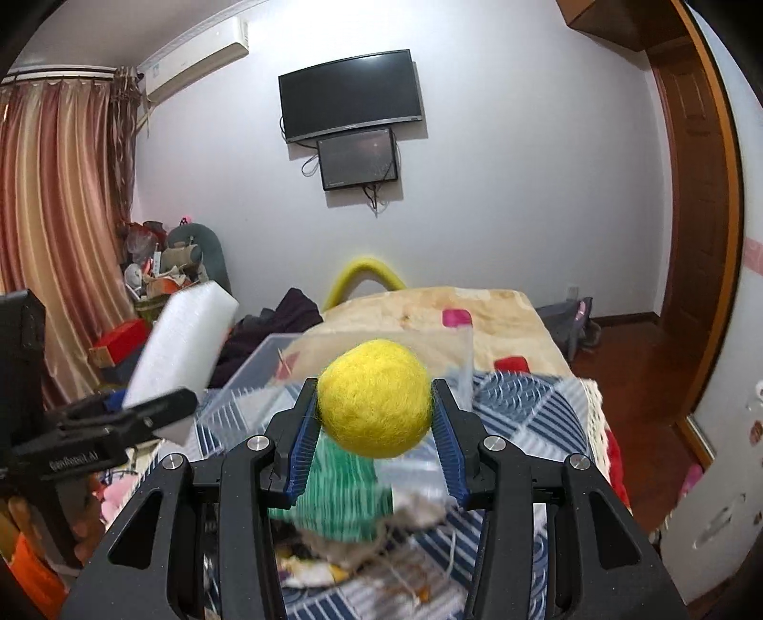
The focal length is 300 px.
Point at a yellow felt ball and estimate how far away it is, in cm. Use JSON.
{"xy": [375, 398], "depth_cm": 10.2}
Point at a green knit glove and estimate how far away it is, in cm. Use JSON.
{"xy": [344, 501], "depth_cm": 15.2}
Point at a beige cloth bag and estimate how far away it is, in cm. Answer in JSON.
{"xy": [420, 513], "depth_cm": 18.3}
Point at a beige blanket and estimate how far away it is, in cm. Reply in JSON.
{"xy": [507, 324], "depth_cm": 75.8}
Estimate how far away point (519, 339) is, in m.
0.695
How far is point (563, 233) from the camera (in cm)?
139.0
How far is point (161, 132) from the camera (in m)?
1.360
